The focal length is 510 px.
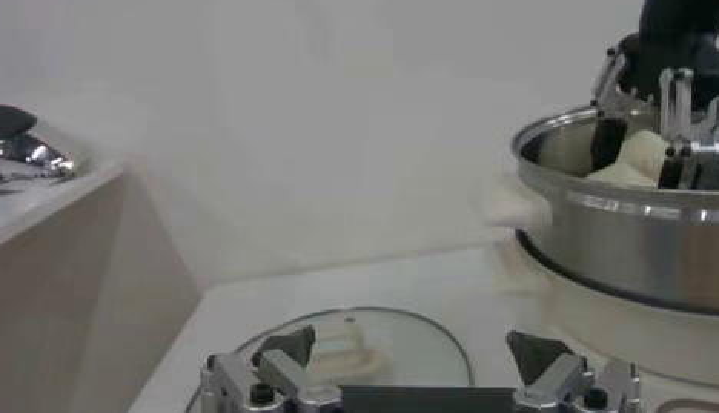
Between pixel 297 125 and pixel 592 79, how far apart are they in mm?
389

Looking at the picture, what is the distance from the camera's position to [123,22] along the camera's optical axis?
646 mm

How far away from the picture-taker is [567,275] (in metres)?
0.328

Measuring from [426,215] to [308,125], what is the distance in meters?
0.207

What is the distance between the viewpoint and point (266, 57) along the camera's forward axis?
653 millimetres

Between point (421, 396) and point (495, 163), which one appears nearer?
point (421, 396)

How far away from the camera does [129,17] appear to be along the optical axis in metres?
0.644

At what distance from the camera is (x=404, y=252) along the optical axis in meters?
0.740

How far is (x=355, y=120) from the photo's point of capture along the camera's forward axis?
26.59 inches

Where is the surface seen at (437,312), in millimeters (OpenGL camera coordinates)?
(91, -124, -585)

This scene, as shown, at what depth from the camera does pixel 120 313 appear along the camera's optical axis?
809 mm

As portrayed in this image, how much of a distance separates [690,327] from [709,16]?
0.614 ft

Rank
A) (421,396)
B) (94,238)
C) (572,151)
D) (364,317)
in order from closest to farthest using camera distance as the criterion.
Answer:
(421,396)
(572,151)
(364,317)
(94,238)

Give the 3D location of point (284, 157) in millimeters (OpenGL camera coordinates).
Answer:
(-100, 67, -701)

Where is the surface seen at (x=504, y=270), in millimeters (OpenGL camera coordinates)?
(113, -50, -386)

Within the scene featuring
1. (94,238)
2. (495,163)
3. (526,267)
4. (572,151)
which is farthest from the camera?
(94,238)

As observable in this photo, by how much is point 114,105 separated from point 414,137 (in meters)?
0.396

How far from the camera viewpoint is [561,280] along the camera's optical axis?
13.09 inches

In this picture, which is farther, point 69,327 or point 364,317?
point 69,327

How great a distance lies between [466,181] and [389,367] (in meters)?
0.298

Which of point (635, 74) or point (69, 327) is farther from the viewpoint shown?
point (69, 327)

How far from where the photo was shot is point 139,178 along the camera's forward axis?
0.724 m

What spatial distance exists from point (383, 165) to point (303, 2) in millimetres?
228
